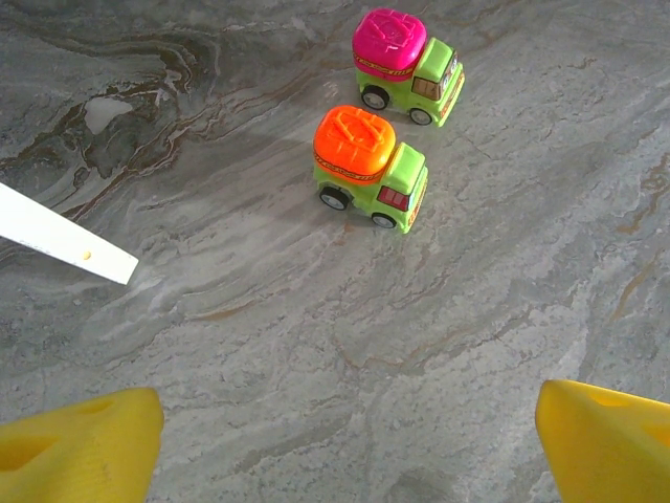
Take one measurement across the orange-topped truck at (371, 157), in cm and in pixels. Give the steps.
Physical span ~ 3.7 cm
Edges: (353, 206), (386, 121)
Span in the image = sqrt((386 - 353)**2 + (206 - 121)**2) = 91 px
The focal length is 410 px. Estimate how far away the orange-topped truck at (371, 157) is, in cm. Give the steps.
Depth = focal length * physical span / span in the image = 410 * 3.7 / 91 = 16.7 cm
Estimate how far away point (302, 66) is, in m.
0.202
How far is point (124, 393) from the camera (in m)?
0.085
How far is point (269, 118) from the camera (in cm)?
19.3
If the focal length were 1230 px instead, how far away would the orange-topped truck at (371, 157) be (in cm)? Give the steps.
Depth = focal length * physical span / span in the image = 1230 * 3.7 / 91 = 50.0 cm
